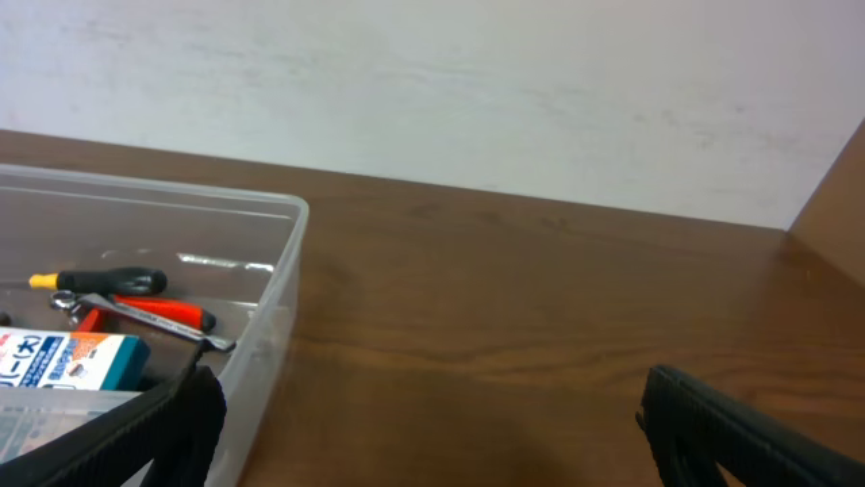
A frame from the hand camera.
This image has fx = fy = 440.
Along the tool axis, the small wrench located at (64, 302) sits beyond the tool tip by 19.4 centimeters.
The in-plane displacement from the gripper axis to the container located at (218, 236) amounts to 16.0 centimeters left and 6.2 centimeters down.
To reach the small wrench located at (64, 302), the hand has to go left.
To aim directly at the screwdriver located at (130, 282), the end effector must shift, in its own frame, down.
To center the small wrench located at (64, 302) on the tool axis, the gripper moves 26.5 centimeters left and 10.0 centimeters down.
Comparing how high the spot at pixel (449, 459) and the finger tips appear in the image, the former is lower.
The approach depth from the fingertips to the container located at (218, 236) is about 22.8 centimeters.
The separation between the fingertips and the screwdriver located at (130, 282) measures 31.7 centimeters.
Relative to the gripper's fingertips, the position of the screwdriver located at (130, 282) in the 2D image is higher.
